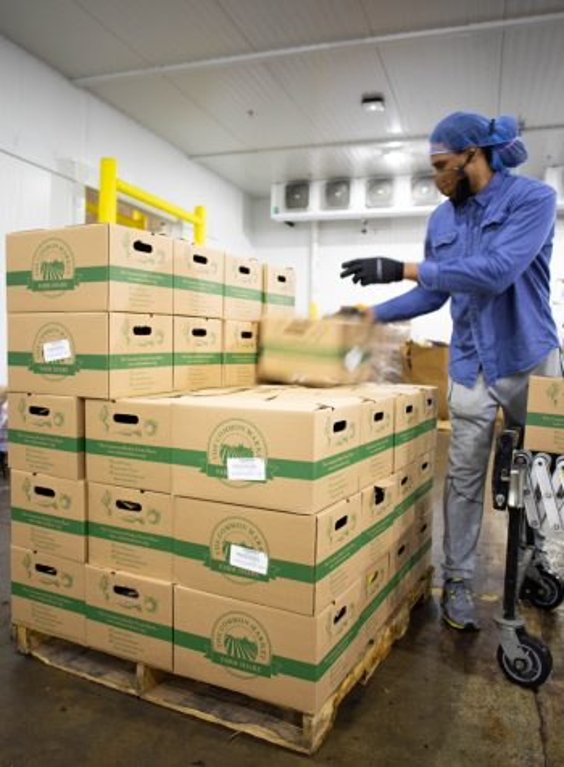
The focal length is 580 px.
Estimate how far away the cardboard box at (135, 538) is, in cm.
169.7
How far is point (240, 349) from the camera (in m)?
2.32
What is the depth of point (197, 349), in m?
2.08
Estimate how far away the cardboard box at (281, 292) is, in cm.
252.7
